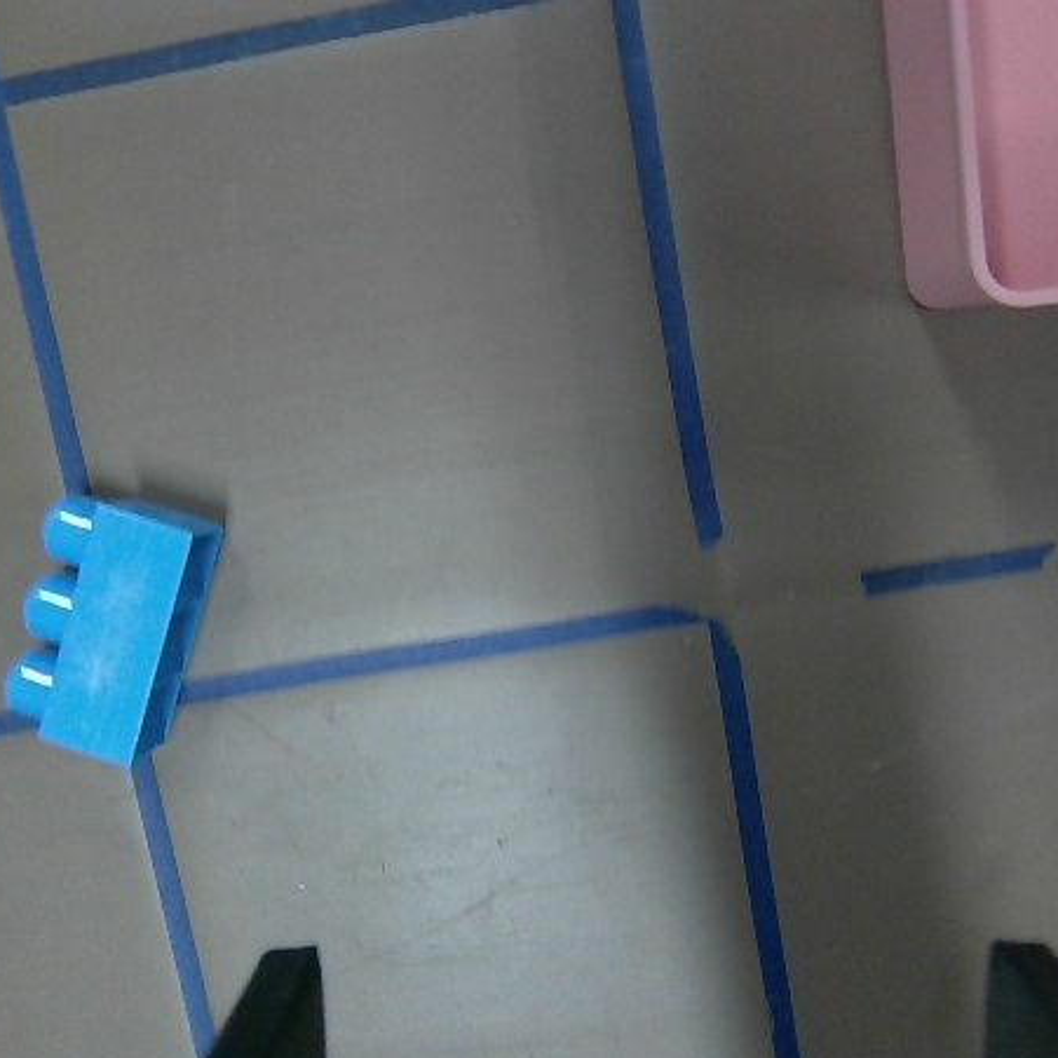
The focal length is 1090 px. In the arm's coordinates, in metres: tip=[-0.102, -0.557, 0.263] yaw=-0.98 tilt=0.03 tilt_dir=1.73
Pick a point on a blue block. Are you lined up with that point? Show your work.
Blue block: pixel (118, 615)
Spot straight below the gripper: (632, 644)
Offset right in the picture ≈ -0.188 m
Offset up in the picture ≈ 0.019 m
Picture right, in the arm's axes = (cos(yaw), sin(yaw)) = (cos(-0.98), sin(-0.98)) = (0.557, -0.830)
Picture up, in the arm's axes = (-sin(yaw), cos(yaw)) = (0.830, 0.557)
Move = offset right × picture right + offset up × picture up = -0.188 × (0.557, -0.830) + 0.019 × (0.830, 0.557) = (-0.089, 0.167) m
Target = tip + move = (-0.102, -0.557) + (-0.089, 0.167) = (-0.191, -0.390) m
Length of the move = √((-0.089)² + 0.167²) = 0.189 m
Lined up (within 0.02 m)? 0.189 ≥ 0.02, so no
